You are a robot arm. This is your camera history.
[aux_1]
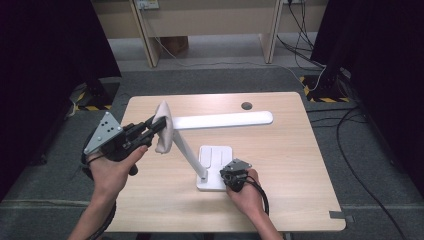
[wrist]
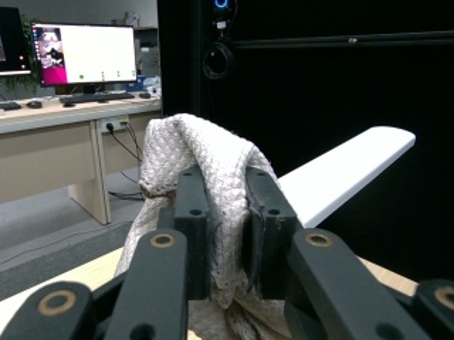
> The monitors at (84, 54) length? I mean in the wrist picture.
about 2.0 feet
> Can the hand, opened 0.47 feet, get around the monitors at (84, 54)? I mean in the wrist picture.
nope
